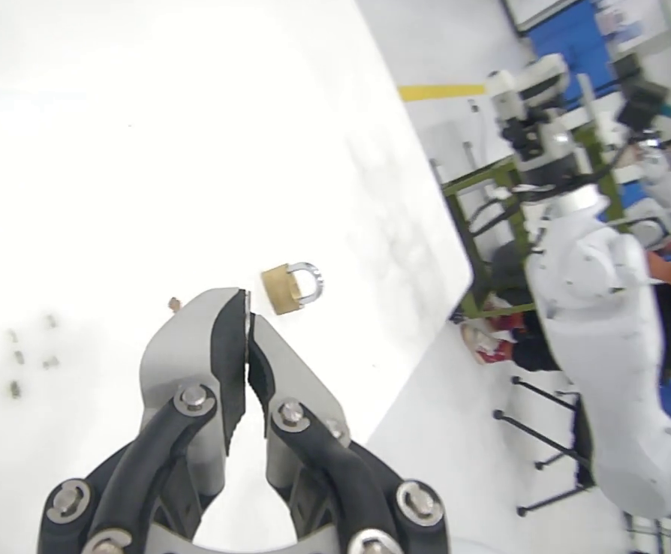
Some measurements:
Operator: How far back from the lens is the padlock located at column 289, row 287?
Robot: 325 millimetres
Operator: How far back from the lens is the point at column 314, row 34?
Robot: 521 millimetres
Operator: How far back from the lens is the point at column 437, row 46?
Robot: 3130 millimetres
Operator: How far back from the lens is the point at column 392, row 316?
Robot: 503 millimetres
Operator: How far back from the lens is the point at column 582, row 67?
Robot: 5054 millimetres
